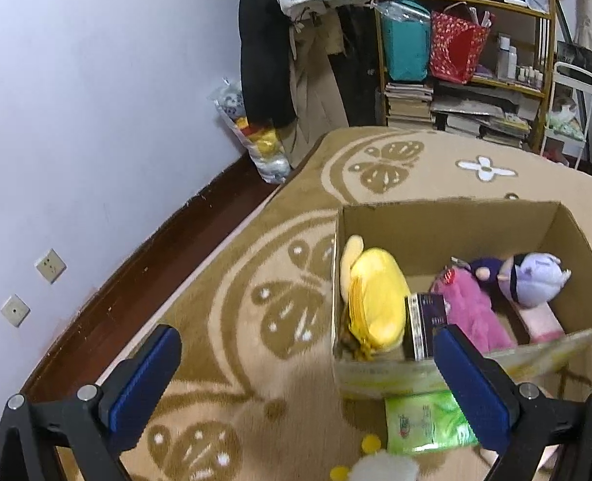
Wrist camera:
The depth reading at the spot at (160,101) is 92 cm.
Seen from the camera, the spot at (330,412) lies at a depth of 24 cm.
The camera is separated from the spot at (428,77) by 95 cm.
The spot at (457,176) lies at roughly 44 cm from the camera.
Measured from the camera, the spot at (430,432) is 18 cm away.
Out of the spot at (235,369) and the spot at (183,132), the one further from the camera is the spot at (183,132).
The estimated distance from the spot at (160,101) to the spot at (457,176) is 98 cm.
